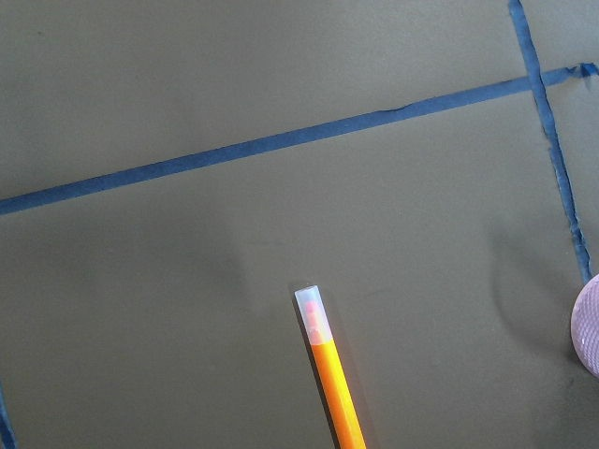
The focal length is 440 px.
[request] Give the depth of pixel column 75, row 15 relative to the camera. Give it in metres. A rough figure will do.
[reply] About 0.30 meters.
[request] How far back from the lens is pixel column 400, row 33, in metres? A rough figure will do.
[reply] Pixel column 400, row 33 sits about 0.30 meters away.
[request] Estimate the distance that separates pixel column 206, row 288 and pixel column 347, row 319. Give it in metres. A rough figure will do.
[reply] About 0.10 meters, straight-line.
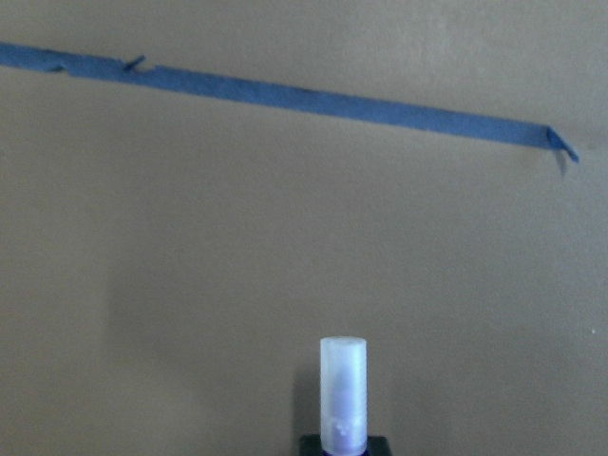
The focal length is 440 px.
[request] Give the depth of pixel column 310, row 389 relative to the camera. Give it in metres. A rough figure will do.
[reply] About 0.18 meters.
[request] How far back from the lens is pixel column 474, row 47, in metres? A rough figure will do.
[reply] Pixel column 474, row 47 sits about 0.19 meters away.
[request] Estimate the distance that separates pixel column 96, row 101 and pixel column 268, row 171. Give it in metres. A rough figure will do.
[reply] About 0.08 meters, straight-line.
